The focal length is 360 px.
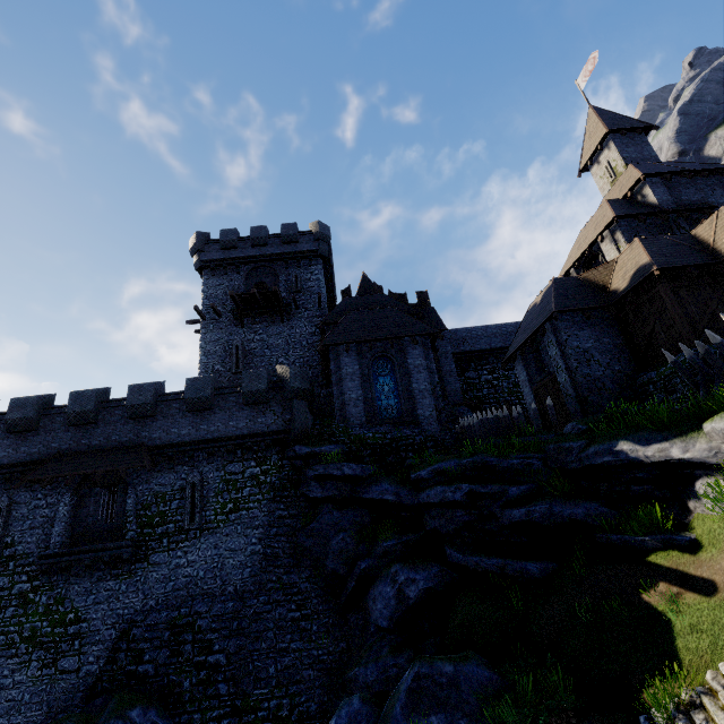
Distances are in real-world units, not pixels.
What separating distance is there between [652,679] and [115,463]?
20.8 m

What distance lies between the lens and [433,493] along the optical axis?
14.2 m

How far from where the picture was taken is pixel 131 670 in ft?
49.9

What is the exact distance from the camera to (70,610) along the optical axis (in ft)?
53.4

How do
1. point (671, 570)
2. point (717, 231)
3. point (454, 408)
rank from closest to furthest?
point (671, 570)
point (717, 231)
point (454, 408)

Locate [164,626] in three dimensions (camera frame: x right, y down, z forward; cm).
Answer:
(-862, 1154, 1581)

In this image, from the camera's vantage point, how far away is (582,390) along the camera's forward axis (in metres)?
17.5

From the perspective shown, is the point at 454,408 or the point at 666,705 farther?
the point at 454,408

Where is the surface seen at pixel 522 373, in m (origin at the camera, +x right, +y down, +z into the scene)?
(10.05, 0.75, 22.72)

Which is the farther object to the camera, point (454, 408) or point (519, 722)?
point (454, 408)

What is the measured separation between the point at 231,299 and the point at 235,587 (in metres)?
20.2

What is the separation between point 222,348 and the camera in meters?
27.3

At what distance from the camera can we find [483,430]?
17688 millimetres

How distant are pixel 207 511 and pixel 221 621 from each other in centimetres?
469

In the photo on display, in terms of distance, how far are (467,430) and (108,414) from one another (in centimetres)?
1896

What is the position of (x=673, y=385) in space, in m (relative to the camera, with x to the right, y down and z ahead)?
(12.95, 0.96, 15.04)

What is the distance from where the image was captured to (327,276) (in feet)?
109

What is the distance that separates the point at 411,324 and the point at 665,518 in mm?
14688

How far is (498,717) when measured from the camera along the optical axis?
8.82m

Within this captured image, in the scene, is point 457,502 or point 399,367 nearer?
point 457,502

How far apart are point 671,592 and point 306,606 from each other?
13.4m

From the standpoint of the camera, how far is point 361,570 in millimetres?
14969

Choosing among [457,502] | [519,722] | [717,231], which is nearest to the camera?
[519,722]
